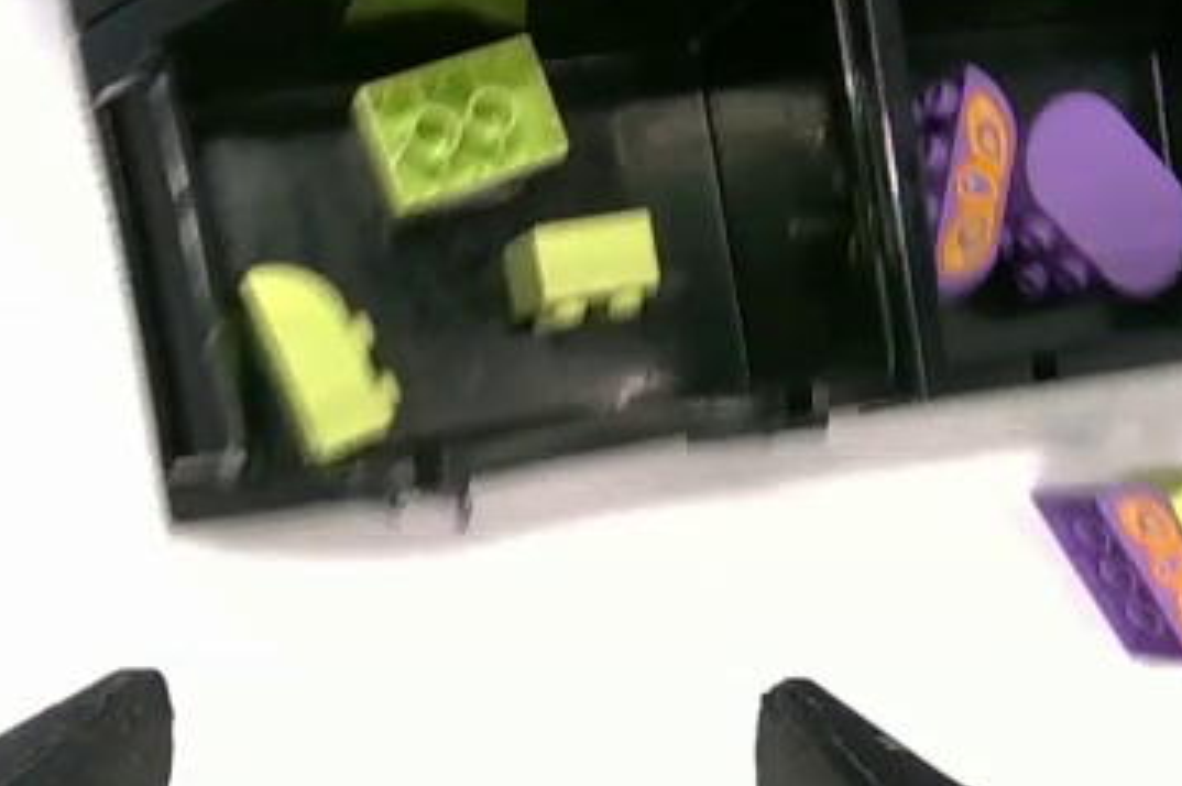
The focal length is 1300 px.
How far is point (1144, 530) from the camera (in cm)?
37.4
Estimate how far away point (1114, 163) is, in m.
0.360
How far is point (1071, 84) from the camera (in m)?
0.397
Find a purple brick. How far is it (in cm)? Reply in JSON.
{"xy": [1150, 615], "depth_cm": 39.1}
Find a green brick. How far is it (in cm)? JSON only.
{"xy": [467, 123], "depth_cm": 33.0}
